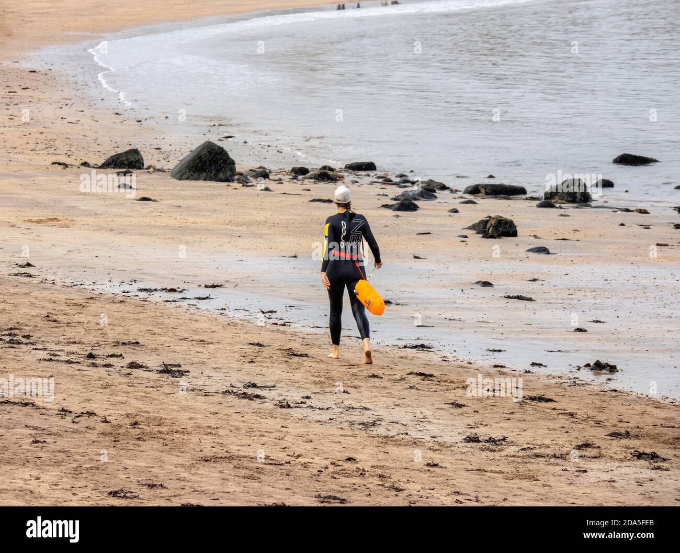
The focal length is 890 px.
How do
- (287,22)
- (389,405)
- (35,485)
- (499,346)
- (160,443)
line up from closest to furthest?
(35,485) → (160,443) → (389,405) → (499,346) → (287,22)

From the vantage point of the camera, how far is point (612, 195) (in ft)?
78.0

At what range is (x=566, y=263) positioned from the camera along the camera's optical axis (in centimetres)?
1526

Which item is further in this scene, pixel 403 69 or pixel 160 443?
pixel 403 69

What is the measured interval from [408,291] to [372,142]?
1856cm

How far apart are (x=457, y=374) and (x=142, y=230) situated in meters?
8.68

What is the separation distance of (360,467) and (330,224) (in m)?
3.91

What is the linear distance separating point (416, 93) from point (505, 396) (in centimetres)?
3436

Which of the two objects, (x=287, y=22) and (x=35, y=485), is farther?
(x=287, y=22)

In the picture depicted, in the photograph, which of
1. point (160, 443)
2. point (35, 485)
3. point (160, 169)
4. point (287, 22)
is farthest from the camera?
point (287, 22)

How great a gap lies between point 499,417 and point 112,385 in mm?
3708

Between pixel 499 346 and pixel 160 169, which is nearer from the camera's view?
pixel 499 346

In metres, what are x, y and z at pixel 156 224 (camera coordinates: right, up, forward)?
(-3.54, 1.00, 17.23)

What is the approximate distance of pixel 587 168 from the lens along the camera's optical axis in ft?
91.7

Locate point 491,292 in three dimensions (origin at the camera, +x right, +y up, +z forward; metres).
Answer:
(2.26, -0.24, 13.30)

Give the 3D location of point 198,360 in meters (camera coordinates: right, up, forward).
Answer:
(-1.55, -0.92, 9.78)

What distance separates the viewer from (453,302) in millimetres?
12812

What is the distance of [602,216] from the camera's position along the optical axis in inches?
782

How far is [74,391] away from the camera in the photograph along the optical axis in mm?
8102

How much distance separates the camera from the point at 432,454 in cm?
745

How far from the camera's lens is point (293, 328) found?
11.6 metres
